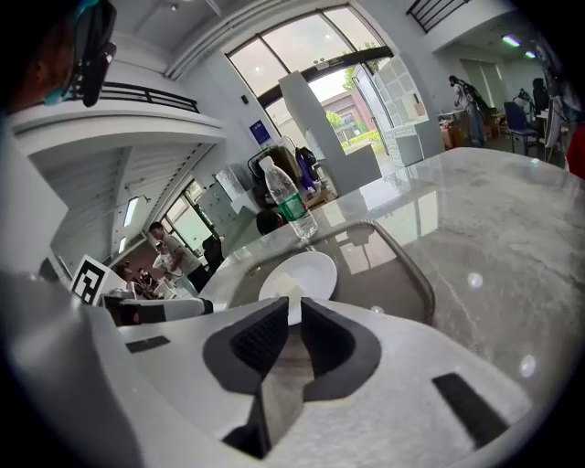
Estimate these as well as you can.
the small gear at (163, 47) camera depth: no small gear in this image
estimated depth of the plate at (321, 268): 24 cm
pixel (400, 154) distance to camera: 198 cm
